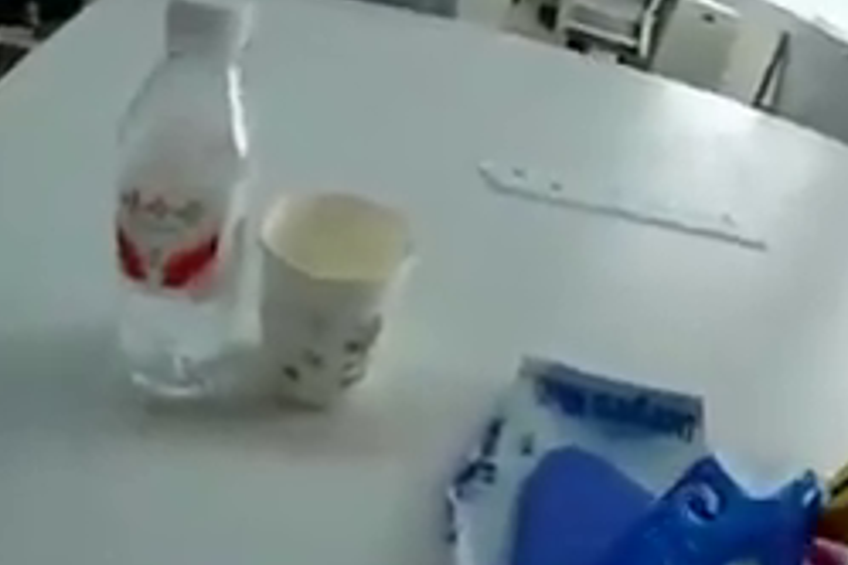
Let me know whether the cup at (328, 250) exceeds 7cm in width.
no
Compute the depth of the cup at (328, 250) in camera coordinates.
Around 12.3in.
